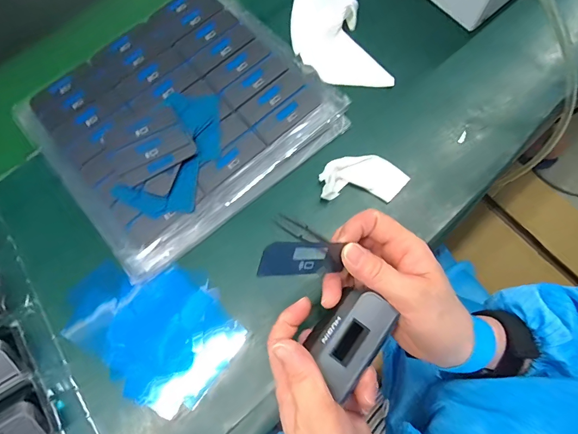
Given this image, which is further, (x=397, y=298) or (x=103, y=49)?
(x=103, y=49)

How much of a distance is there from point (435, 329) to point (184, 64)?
13.67 inches

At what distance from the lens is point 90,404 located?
11.96 inches

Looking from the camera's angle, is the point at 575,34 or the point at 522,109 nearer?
the point at 522,109

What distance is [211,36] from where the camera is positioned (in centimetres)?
39.3

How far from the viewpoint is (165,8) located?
40.8cm

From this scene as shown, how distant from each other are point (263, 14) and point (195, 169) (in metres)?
0.22

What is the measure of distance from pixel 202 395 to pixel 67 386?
11.7 cm

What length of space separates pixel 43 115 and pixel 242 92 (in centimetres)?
20.6

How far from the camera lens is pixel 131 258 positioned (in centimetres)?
32.6

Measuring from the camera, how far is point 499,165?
0.35 m

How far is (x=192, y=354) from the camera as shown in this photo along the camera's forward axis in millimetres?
313

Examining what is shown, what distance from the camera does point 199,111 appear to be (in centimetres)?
36.0

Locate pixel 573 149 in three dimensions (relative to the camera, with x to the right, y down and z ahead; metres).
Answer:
(0.881, -0.206, 1.092)

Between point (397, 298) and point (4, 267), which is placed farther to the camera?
point (4, 267)

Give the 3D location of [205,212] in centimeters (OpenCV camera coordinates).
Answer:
(-7.9, -0.4, 33.9)

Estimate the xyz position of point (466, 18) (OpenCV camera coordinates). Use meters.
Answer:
(0.195, -0.216, 0.399)

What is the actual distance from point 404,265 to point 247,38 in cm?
29.4

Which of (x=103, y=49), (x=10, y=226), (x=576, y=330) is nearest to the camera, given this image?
(x=576, y=330)

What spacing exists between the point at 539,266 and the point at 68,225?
86.4cm

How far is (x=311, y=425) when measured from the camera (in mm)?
201

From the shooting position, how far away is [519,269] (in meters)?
0.79

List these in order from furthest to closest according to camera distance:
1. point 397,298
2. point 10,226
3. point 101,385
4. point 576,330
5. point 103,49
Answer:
point 103,49 → point 10,226 → point 101,385 → point 576,330 → point 397,298
